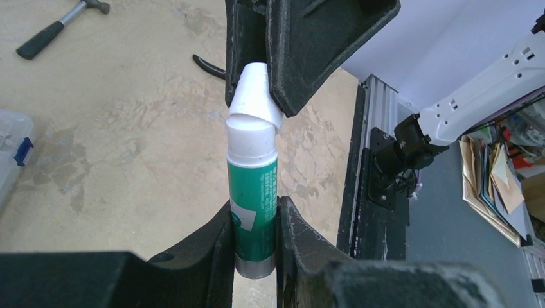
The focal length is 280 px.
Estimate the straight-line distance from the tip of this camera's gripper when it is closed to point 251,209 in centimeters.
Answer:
4.0

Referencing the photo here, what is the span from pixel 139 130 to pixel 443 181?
689 millimetres

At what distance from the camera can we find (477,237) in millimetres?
646

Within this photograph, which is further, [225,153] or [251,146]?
[225,153]

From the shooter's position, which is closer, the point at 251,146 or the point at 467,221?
the point at 251,146

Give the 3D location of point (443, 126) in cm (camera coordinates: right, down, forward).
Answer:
(28.1, -5.1, 46.1)

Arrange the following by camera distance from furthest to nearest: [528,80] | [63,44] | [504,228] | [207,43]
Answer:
1. [504,228]
2. [207,43]
3. [63,44]
4. [528,80]

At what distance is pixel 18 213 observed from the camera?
303 mm

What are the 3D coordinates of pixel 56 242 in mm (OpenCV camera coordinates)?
(-247, 96, 306)

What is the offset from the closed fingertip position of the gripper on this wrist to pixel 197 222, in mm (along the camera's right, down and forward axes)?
(-103, 69, 238)

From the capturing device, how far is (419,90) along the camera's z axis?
2.538ft

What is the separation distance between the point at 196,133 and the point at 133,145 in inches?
3.81

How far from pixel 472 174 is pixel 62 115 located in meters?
0.895

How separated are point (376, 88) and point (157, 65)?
1.839ft

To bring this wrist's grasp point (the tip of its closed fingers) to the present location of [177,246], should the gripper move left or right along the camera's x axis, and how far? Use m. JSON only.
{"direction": "left", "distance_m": 0.023}

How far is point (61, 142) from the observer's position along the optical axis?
1.165ft

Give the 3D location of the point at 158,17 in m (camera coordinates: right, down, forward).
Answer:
(-0.229, -0.269, 0.529)

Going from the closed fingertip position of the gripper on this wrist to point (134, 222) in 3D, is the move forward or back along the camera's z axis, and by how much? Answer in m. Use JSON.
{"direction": "forward", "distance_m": 0.202}

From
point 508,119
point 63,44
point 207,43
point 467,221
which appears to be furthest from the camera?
point 508,119

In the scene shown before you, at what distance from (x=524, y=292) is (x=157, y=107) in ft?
2.857

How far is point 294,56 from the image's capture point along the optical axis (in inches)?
3.76

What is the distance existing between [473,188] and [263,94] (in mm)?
811

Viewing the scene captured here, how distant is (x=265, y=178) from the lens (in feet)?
0.339

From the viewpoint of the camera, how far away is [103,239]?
0.327m

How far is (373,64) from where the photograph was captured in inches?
29.57

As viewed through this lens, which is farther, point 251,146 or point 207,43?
point 207,43

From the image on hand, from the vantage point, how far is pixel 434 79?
73.6cm
